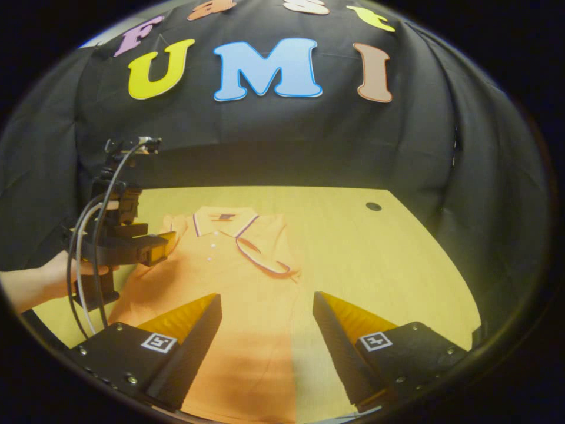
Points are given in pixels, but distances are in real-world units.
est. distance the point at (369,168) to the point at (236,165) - 492 mm.
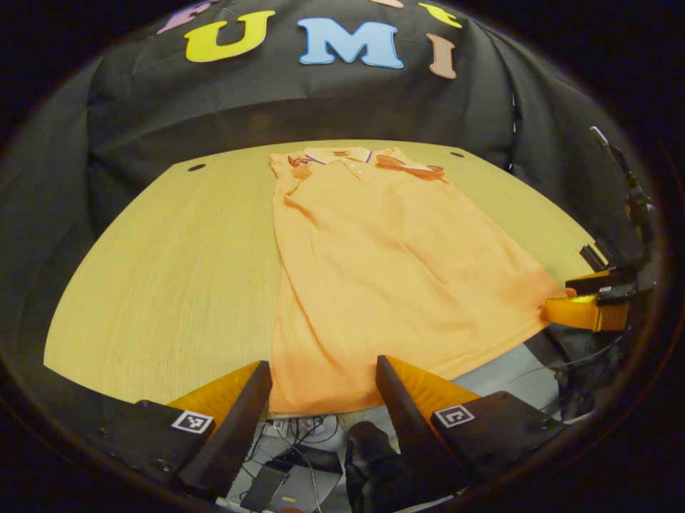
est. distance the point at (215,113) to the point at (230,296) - 787 mm.
